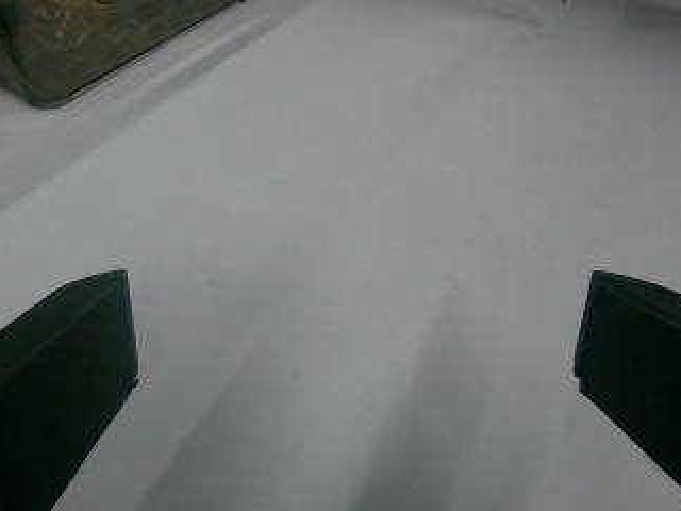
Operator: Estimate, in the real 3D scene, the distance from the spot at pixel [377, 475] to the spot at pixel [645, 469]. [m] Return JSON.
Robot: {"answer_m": 0.076}
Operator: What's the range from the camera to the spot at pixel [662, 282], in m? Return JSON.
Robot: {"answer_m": 0.178}
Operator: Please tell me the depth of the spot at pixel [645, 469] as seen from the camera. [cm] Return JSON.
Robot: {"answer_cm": 13.2}
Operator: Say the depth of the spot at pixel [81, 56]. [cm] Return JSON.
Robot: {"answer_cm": 18.0}
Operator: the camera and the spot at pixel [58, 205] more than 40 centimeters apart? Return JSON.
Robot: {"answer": false}
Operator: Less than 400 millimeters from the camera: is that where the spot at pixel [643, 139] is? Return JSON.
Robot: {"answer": true}
